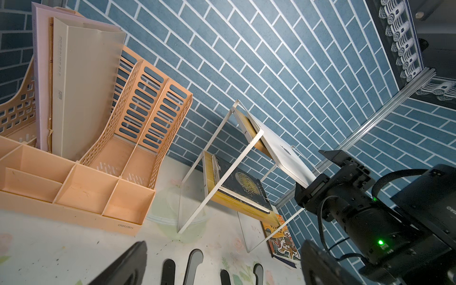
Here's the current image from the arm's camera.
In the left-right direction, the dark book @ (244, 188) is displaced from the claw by 60 mm to the right.
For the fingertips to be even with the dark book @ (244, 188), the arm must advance 317 mm.
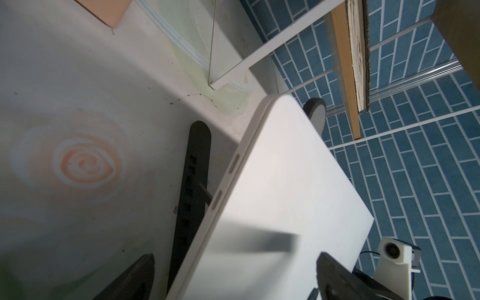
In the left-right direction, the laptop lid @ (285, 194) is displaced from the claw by 25 mm to the right.
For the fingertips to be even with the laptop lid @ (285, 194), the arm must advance 6 mm.
